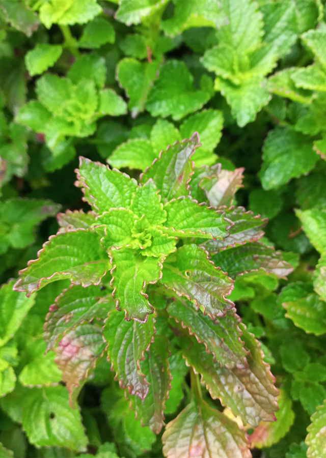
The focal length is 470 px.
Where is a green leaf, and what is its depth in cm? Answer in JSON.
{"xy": [156, 387], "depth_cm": 23.2}
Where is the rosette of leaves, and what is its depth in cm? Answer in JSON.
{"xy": [162, 297], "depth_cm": 24.3}
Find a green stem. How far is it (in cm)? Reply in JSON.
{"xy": [70, 40], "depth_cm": 31.6}
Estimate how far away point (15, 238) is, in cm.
31.2
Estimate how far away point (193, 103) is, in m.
0.304
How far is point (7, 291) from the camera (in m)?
0.281
